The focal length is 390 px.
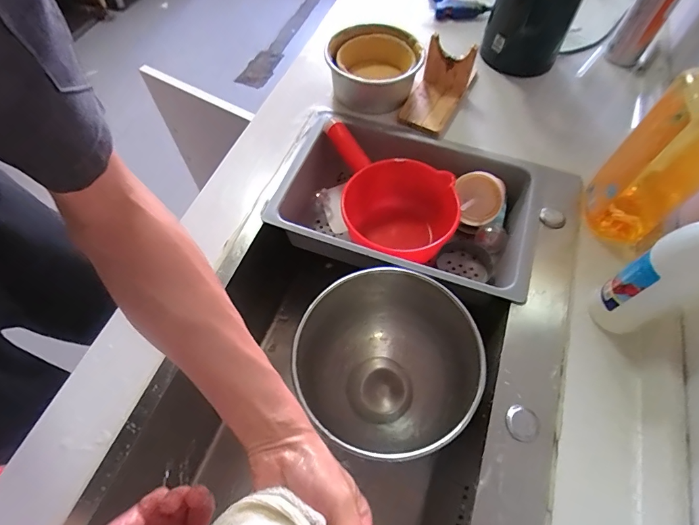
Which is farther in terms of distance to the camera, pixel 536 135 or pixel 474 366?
pixel 536 135

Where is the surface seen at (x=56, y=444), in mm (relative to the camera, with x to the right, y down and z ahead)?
(-320, 198, 429)

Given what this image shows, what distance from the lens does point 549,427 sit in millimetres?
434

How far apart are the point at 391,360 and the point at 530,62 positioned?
622 millimetres

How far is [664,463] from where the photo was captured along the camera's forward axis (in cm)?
40.6

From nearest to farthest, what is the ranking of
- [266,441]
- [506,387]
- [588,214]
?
[266,441]
[506,387]
[588,214]

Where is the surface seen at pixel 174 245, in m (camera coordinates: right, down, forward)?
(-0.140, -0.013, 0.314)

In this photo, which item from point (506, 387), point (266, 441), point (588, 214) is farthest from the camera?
point (588, 214)

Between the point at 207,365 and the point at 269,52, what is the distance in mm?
2073

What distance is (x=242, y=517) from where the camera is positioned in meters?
0.300

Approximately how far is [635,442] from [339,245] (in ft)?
1.338

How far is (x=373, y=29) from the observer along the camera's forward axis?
709 millimetres

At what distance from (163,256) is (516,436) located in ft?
1.327

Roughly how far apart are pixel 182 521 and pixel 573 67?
3.120ft

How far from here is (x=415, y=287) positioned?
1.802ft

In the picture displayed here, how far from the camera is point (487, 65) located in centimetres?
76.4

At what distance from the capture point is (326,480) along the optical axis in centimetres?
31.3

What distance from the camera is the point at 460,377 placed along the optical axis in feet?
1.791

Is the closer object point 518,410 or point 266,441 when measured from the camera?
point 266,441

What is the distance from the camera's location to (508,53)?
0.755 m

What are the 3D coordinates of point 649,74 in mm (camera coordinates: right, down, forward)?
(550, -344, 719)

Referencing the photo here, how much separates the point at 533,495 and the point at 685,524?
13.7cm

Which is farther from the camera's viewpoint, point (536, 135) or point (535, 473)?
point (536, 135)
